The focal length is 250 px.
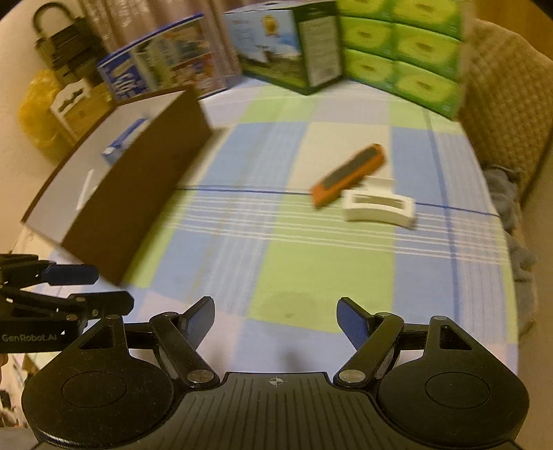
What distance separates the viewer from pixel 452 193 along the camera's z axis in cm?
29.1

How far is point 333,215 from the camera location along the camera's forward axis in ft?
1.030

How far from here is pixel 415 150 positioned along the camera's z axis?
13.58 inches

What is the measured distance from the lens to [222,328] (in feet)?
0.862

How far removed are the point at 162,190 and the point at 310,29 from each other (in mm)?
403

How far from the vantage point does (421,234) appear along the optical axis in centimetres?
27.3

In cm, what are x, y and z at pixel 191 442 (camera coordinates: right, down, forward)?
(-1.6, 3.8, 3.6)

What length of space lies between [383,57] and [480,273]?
0.425 m

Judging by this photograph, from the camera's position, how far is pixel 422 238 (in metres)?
0.270

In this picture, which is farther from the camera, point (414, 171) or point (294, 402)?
point (414, 171)

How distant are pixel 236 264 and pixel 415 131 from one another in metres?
0.363

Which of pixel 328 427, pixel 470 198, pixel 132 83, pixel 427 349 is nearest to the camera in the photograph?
pixel 328 427

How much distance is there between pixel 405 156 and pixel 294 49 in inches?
11.50

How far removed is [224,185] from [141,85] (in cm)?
40.1

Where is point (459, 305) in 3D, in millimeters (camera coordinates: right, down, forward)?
(196, 70, 217)

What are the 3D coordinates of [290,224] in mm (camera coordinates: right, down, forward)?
(18, -19, 320)

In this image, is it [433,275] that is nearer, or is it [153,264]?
[433,275]

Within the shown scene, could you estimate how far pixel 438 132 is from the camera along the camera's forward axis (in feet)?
1.169

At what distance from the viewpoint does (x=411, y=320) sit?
0.225 meters

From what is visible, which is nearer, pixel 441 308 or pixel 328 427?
pixel 328 427

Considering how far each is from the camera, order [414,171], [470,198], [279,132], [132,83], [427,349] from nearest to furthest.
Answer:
[427,349] → [470,198] → [414,171] → [279,132] → [132,83]

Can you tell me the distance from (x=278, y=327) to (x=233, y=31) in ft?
2.148

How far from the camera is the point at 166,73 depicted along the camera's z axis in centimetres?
48.9
